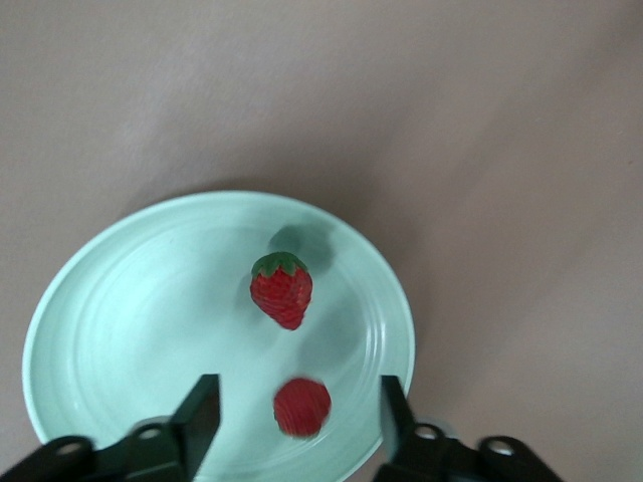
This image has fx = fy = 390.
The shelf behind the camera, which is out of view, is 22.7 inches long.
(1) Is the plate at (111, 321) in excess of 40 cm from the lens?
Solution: no
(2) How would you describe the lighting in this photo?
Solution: Dim, with soft shadows
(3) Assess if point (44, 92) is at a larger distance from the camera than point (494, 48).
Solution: no
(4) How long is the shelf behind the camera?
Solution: The shelf is 22.7 inches long.
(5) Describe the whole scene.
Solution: A pale mint-green plate sits on a plain brownish surface, holding a strawberry with a green leafy top and a second, rounder red fruit-like item. Two black gripper fingers reach in from the bottom edge of the photo.
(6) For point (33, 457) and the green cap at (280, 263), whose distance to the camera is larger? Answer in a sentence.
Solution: The green cap at (280, 263) is further.
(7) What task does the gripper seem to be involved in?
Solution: It seems to be picking up or placing red fruit on a plate.
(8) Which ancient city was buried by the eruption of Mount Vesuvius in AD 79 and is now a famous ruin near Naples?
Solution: The city was Pompeii.
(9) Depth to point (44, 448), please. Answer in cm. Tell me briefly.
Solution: 10.3 cm.
